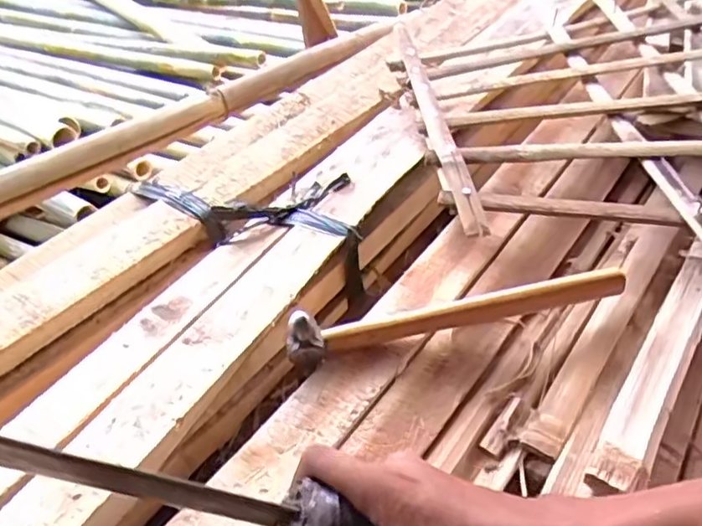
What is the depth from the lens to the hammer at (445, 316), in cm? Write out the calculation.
Opposite edges: (286, 337), (619, 294)
True span parallel to the image plane ≈ 26.6 cm
Span in pixels = √((619 − 286)² + (337 − 294)²) = 336 px
Focal length ≈ 610 px
Distance from the camera = focal length × true span / span in pixels = 610 × 26.6 / 336 = 48.3 cm
